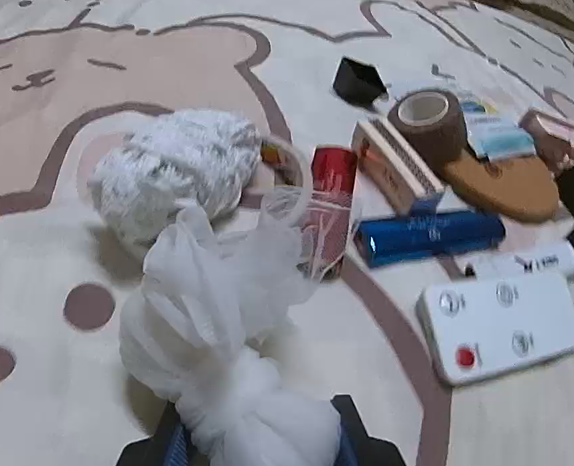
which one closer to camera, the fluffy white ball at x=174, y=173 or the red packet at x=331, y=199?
the fluffy white ball
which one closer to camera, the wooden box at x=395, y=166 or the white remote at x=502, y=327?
the white remote
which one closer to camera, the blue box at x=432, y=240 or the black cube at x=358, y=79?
the blue box
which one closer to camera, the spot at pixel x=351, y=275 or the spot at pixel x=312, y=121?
the spot at pixel x=351, y=275
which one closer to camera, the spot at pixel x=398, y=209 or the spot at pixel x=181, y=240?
the spot at pixel x=181, y=240
